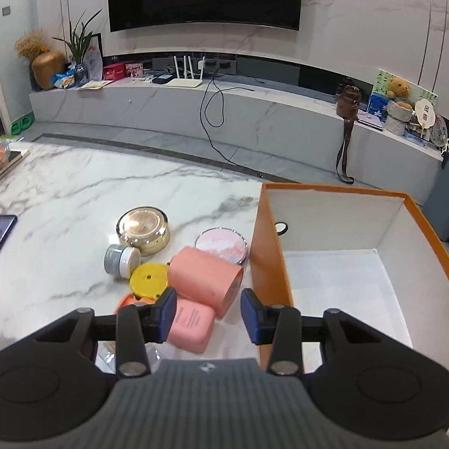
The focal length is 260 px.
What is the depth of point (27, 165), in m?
0.548
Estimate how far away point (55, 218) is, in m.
0.405
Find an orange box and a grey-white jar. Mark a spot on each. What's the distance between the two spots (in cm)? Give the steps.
Orange box: pixel (269, 249), depth ≈ 23.4 cm
Grey-white jar: pixel (120, 260), depth ≈ 29.7 cm
Offset across the image ≈ 16.2 cm
Depth offset = 29.7 - 23.4 = 6.3 cm
Distance = √(offset across the image² + depth offset²) = √(16.2² + 6.3²) = 17.4 cm
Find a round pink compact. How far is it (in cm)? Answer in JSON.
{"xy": [221, 244], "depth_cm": 34.7}
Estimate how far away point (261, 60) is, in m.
1.248
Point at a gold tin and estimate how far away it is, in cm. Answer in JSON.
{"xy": [143, 230], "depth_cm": 34.5}
